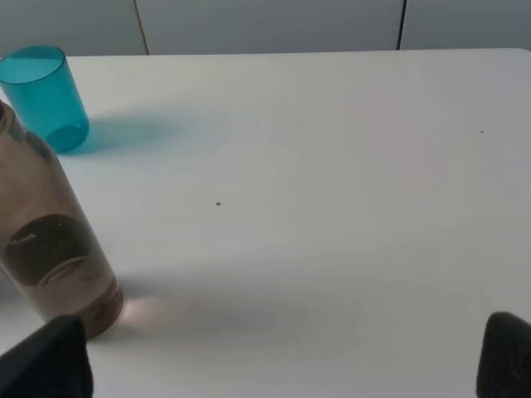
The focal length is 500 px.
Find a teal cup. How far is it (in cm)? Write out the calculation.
Location: (42, 94)
Endpoints: (24, 48), (63, 152)
Size in the image = √((63 − 24)² + (152 − 48)²) = 111 px
Real size ≈ 11.6 cm
Distance from the camera = focal length × real size / size in the image = 500 × 11.6 / 111 = 52.3 cm
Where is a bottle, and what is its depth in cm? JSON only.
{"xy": [49, 240], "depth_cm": 30.3}
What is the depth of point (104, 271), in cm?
36.5
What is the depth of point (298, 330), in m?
0.393
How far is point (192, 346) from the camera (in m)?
0.387
